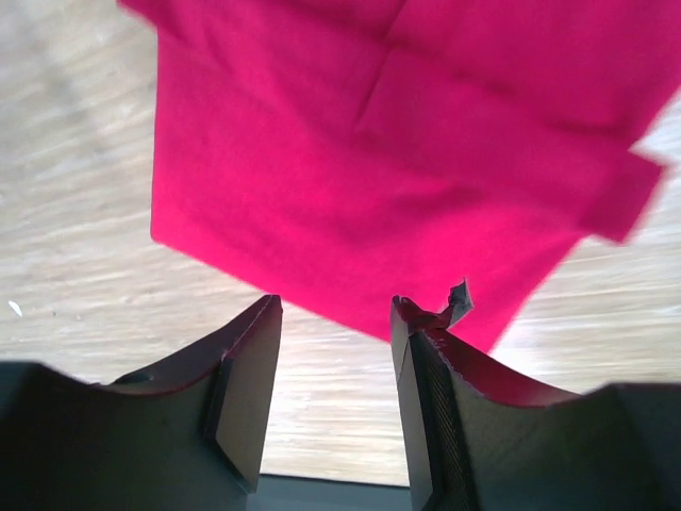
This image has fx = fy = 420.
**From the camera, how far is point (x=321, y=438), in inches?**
13.6 inches

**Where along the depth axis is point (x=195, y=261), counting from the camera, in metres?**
0.278 metres

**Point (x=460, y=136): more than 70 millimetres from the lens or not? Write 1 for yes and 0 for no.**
1

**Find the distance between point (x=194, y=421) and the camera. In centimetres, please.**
6.5 centimetres

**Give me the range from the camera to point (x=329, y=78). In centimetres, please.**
18.2 centimetres

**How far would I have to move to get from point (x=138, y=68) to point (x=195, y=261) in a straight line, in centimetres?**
11.9 centimetres

